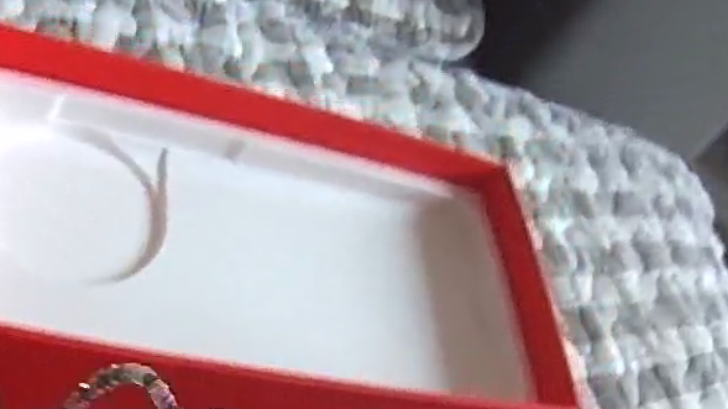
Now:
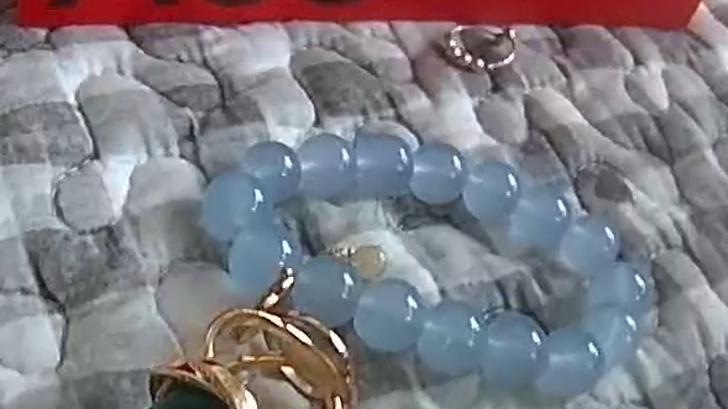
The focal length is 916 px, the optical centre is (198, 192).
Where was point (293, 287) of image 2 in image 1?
out of view
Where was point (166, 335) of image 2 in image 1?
out of view
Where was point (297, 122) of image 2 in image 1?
out of view
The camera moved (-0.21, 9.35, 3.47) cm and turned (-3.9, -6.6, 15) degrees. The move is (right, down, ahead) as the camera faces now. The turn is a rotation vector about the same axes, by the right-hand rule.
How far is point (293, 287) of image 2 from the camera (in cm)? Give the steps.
In image 1: out of view, so can't triangulate
Estimated depth ≈ 14.7 cm
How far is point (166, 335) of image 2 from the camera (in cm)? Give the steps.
In image 1: out of view, so can't triangulate
Estimated depth ≈ 14.1 cm
